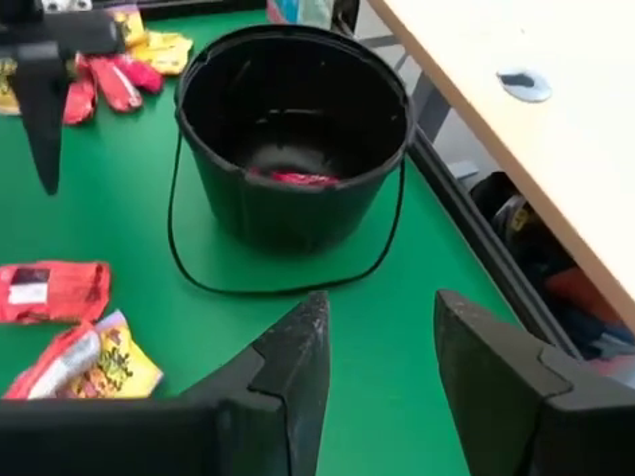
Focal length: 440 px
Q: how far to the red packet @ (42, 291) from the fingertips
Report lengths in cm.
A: 32.0 cm
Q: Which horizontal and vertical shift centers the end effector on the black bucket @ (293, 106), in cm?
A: left 5.6 cm, up 2.7 cm
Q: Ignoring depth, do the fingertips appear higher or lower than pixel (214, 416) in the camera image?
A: higher
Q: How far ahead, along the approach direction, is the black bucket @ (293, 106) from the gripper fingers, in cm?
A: 35.0 cm
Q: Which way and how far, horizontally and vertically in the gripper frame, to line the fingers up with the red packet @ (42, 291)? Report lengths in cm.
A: left 23.4 cm, down 9.5 cm
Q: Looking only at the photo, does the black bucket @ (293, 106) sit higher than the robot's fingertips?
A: yes
